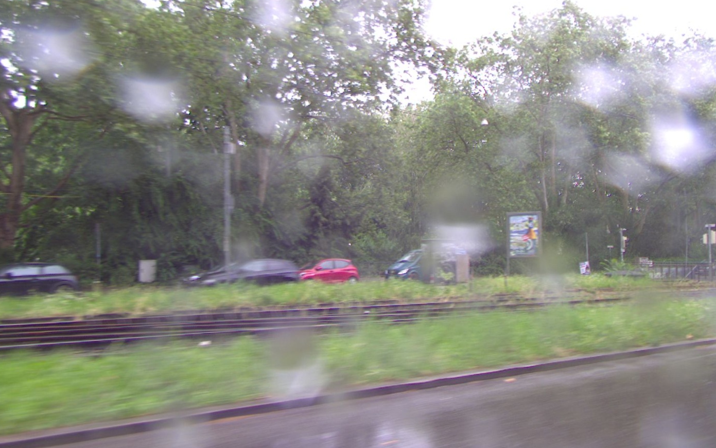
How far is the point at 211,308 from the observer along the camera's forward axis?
12328 millimetres

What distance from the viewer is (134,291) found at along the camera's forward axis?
13787 millimetres

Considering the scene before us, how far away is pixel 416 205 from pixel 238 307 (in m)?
54.5

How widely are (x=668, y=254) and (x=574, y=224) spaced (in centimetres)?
1109

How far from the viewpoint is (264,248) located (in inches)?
1270

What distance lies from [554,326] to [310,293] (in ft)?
27.5

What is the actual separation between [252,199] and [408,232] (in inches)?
1316

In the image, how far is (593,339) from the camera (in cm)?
753

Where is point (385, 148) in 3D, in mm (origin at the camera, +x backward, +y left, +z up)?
(-33396, -1810, 4744)

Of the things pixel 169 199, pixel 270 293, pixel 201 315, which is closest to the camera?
pixel 201 315

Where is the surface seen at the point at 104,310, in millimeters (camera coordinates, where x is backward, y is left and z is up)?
(-12078, 6056, -1975)

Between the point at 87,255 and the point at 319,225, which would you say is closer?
the point at 87,255

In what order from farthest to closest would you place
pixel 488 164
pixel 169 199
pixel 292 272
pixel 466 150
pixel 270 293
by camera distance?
pixel 488 164, pixel 466 150, pixel 169 199, pixel 292 272, pixel 270 293

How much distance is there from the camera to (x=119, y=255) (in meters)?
25.0

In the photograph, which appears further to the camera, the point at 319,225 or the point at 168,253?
the point at 319,225

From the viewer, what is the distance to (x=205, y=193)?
27626 millimetres

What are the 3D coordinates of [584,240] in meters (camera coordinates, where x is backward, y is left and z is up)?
(-49.03, -21.98, -1.50)

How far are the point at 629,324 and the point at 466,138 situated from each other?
36.2m

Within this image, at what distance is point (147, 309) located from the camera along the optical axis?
12713mm

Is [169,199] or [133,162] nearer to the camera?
[133,162]

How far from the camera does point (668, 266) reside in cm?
2554

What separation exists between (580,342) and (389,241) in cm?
4682

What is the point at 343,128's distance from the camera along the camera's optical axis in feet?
81.1
